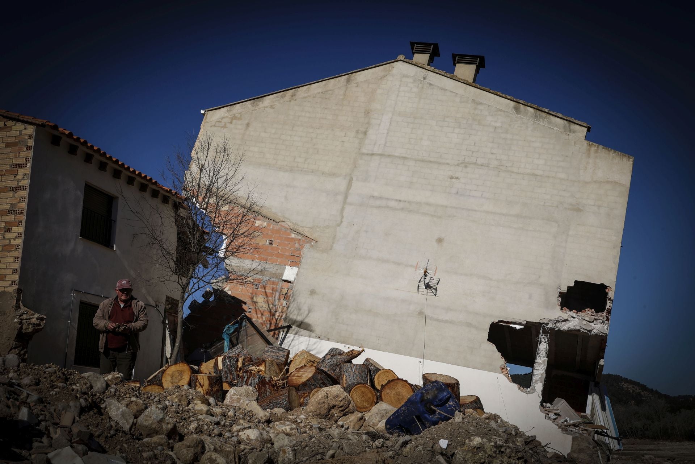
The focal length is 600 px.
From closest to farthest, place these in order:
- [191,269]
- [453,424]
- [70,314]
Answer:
[453,424], [70,314], [191,269]

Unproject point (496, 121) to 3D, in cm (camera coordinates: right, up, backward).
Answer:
(438, 323, -1769)

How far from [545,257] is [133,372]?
10514mm

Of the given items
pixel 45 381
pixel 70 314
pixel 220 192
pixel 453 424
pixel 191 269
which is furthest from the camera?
pixel 220 192

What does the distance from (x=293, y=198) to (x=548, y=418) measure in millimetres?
9284

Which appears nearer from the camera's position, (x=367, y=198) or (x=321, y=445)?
(x=321, y=445)

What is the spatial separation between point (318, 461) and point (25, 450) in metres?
3.87

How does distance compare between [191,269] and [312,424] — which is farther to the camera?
[191,269]

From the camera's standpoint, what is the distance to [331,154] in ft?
60.5

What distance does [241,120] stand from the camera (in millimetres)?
19438

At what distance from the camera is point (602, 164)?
1641 centimetres

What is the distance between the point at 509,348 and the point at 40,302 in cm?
1540

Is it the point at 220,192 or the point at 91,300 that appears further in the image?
the point at 220,192

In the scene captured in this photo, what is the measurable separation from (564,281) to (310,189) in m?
7.65

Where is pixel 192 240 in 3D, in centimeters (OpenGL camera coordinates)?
(-386, -21, -1499)

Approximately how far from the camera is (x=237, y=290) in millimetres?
17281

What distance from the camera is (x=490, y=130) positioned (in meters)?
17.6

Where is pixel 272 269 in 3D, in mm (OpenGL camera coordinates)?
(-2177, -1070, -17359)

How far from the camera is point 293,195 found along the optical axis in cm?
1820

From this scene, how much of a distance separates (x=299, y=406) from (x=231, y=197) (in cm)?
778

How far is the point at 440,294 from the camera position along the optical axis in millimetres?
16219

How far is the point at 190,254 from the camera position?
1541cm

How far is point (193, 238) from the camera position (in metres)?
15.1
